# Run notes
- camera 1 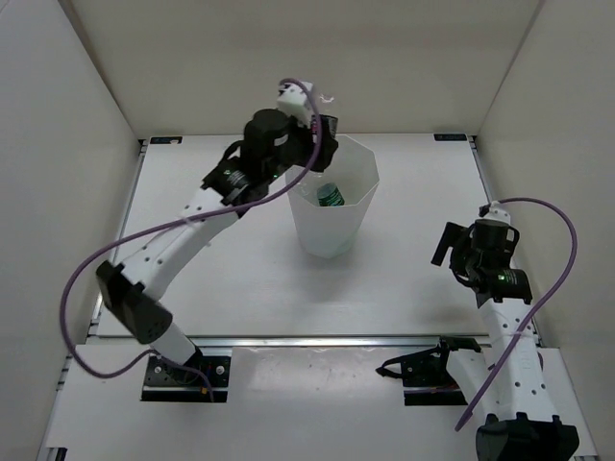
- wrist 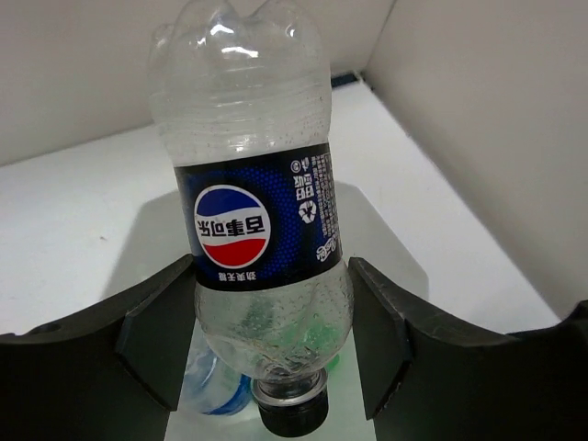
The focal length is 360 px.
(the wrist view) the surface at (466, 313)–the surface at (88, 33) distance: 26 inches.
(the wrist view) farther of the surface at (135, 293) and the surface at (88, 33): The surface at (88, 33).
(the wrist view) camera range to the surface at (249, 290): 5 inches.
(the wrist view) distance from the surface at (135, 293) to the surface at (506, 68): 25 inches.
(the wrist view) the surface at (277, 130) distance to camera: 4 inches.
